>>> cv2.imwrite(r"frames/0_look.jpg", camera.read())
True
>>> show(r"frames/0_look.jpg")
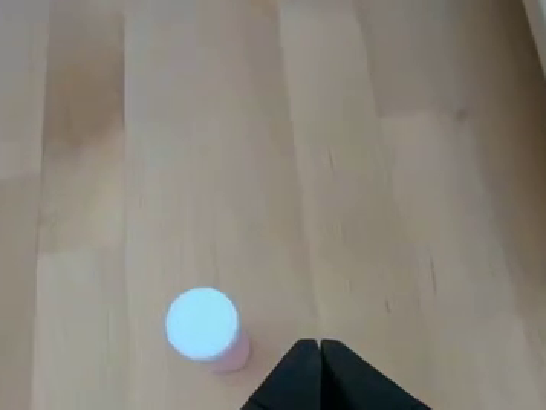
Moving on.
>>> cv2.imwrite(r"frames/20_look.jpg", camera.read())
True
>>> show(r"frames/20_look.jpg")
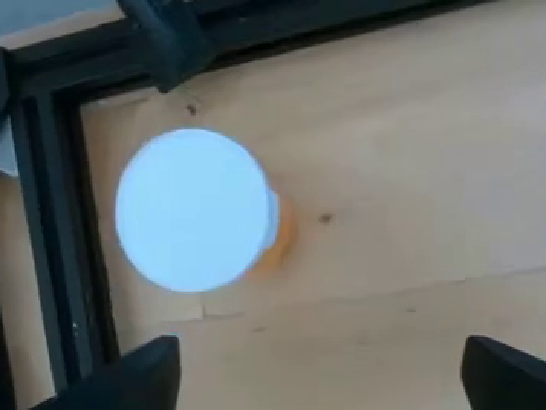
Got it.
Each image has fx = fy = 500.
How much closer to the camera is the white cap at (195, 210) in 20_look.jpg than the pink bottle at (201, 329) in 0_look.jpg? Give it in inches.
1.7 inches

